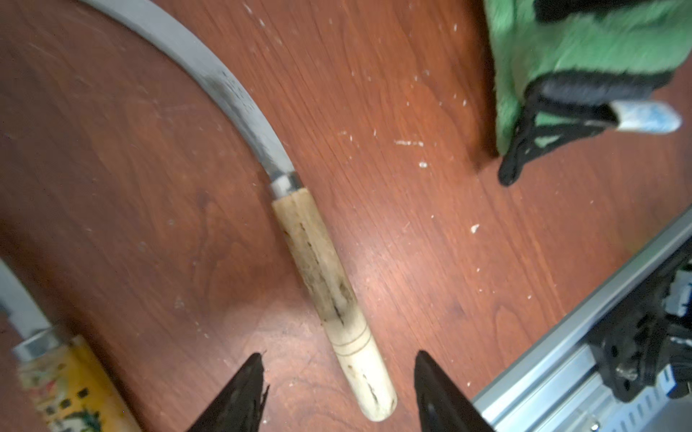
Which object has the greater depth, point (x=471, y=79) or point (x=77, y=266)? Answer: point (x=471, y=79)
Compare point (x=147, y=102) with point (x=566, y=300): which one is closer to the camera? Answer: point (x=147, y=102)
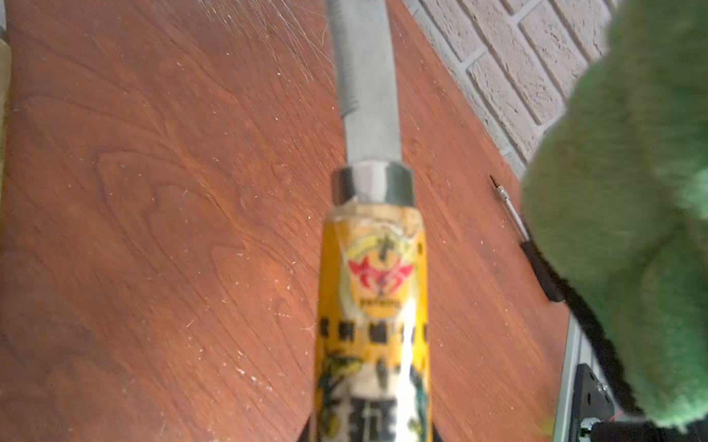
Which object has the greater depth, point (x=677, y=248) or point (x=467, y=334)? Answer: point (x=467, y=334)
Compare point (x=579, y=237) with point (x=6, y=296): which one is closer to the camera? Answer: point (x=579, y=237)
